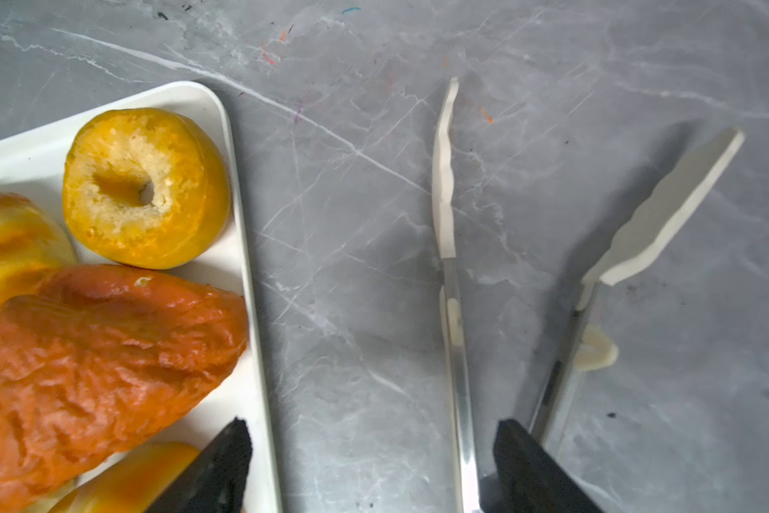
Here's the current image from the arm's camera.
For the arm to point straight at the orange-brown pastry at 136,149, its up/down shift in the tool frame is 5 cm up.
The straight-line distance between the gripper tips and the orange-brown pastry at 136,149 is 19 cm.
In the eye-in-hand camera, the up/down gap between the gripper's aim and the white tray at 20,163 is 3 cm up.
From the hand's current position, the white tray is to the left.
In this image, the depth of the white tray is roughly 24 cm.
